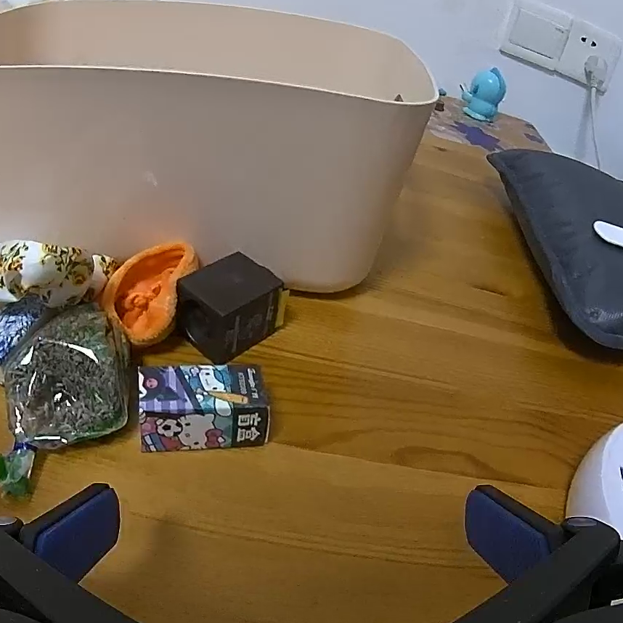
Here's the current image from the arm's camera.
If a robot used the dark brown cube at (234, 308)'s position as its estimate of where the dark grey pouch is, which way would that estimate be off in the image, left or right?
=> left
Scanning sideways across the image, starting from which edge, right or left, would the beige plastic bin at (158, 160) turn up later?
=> right
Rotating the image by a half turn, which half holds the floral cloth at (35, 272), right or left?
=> right
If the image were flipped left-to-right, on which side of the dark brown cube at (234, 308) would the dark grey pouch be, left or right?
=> left
